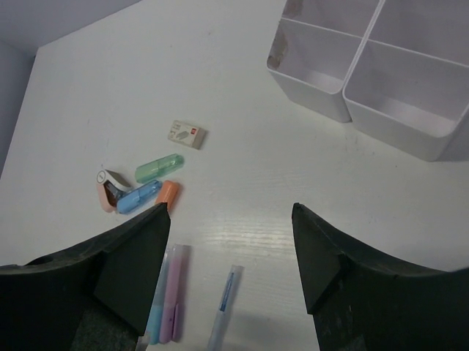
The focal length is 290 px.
Can you estimate how wide the white eraser at (186, 134) actually is?
A) 3.0cm
B) 6.5cm
C) 1.4cm
D) 0.6cm
A
How far away from the viewer does the orange highlighter at (170, 189) sit?
A) 25.2cm
B) 40.1cm
B
Depth to the white eraser at (186, 134), please.
A) 41.4cm
B) 60.7cm
C) 28.2cm
A
